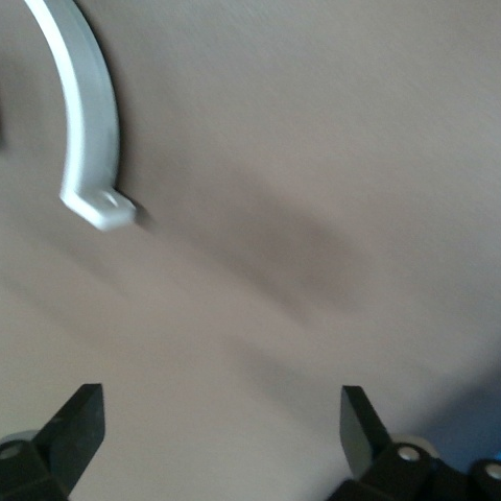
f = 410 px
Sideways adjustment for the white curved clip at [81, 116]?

About 6.1 cm to the left, I think.

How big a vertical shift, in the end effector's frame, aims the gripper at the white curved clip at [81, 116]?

Looks like 12.1 cm up.

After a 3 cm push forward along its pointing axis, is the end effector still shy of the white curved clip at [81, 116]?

no

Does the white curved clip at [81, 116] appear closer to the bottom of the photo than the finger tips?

No.

